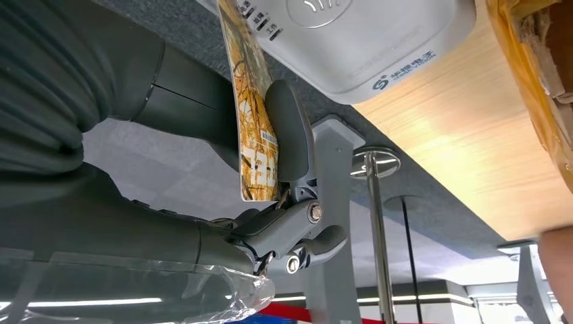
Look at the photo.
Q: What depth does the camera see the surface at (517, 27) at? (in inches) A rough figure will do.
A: Around 4 in.
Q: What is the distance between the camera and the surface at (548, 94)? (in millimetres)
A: Around 117 mm.
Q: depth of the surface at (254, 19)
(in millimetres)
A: Around 156 mm.
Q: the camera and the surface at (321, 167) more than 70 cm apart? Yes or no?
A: Yes.
